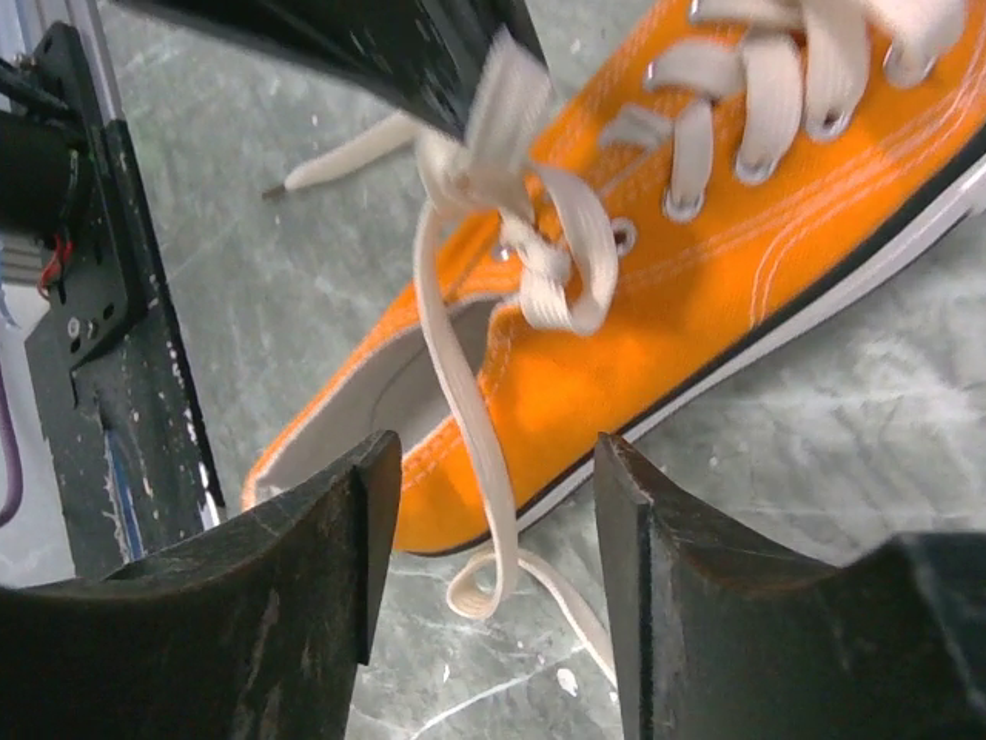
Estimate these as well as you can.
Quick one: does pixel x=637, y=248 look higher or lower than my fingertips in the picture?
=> Higher.
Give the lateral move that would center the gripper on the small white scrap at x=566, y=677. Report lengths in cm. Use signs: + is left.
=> -1.9
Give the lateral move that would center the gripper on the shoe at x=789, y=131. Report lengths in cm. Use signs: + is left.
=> -6.0
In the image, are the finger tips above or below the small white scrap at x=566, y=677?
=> Above.
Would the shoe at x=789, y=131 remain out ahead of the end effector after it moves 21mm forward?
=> Yes.
